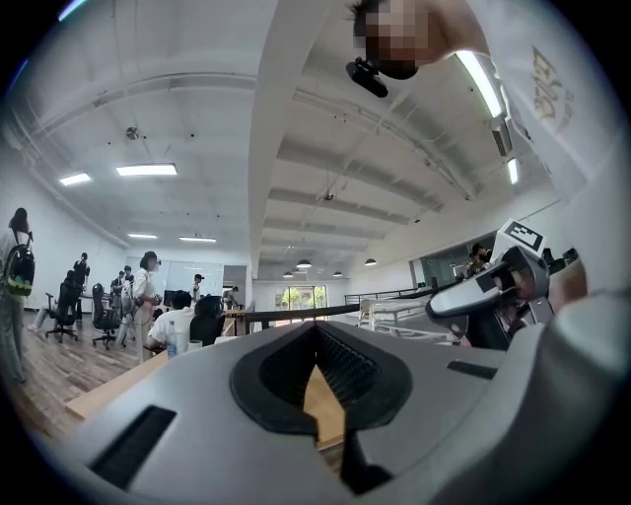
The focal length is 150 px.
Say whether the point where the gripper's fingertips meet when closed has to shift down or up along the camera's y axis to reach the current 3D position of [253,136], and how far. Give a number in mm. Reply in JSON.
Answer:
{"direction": "up", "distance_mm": 821}

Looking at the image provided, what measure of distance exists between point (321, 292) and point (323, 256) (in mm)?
1610

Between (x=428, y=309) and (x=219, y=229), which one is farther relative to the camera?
(x=219, y=229)

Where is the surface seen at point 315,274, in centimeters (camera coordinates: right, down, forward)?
(9.6, 110.9, 650.7)

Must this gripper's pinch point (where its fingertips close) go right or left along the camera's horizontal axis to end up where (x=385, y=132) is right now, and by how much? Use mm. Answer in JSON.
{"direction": "right", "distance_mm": 1154}

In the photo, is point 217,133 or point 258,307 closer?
point 217,133

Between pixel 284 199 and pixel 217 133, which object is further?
pixel 284 199

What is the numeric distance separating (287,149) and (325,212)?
2.571 m

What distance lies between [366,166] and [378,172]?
389 millimetres

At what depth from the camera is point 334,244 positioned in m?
6.381

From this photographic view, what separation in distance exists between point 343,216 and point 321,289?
3223 mm

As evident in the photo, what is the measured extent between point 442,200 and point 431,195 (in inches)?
29.44

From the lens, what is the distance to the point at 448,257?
491.8cm

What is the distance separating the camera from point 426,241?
4.909m

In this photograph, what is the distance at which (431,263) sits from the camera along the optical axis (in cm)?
557.6

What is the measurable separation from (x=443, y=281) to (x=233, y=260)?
335.36 inches

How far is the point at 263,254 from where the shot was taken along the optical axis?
6.069m

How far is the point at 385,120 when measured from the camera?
1.686 metres

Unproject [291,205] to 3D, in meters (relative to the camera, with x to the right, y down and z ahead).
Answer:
(-0.666, -1.308, 4.293)

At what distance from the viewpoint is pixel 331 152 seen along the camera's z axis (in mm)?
2582

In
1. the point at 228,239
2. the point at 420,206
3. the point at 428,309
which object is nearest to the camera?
the point at 428,309

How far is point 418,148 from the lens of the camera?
2.032m

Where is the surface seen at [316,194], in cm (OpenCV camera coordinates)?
(8.9, -153.9, 402.6)

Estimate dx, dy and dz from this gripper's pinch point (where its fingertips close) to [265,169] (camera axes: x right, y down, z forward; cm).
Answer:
(-41.3, -73.3, 102.6)

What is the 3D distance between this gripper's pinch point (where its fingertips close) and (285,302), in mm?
6240

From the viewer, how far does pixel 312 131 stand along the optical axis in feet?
7.007

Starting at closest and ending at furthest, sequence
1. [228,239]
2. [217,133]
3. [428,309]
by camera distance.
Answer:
1. [428,309]
2. [217,133]
3. [228,239]
